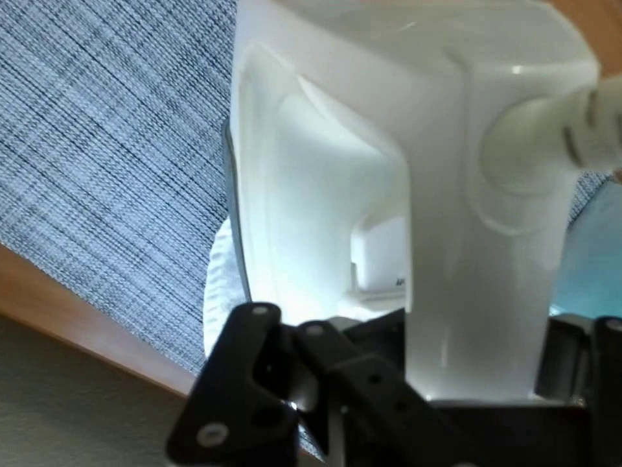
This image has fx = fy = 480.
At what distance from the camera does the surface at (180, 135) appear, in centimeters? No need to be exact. 31 cm.
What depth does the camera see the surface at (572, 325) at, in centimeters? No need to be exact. 13 cm.
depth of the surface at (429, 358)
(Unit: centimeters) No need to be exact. 12 cm.
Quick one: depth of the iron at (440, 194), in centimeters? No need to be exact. 10 cm.
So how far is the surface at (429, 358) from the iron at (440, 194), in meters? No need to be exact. 0.04 m.
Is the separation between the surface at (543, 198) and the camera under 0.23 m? Yes.
